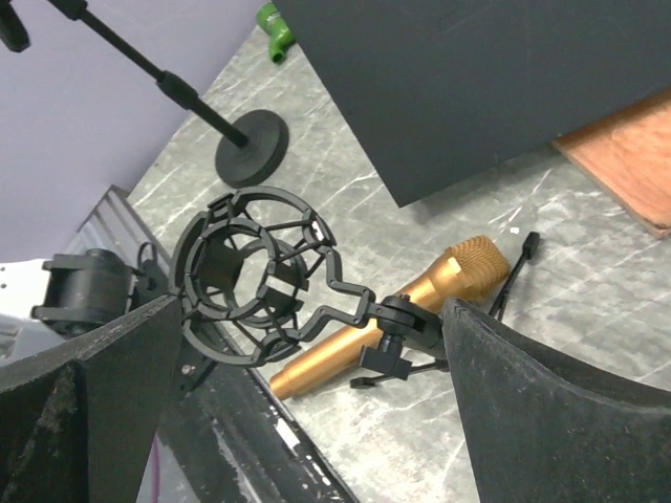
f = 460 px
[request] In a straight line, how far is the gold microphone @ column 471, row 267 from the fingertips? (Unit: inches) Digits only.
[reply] 8.8
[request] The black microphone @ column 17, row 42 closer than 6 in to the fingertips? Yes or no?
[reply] No.
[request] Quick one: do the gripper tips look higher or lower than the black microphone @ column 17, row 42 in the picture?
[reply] Lower.
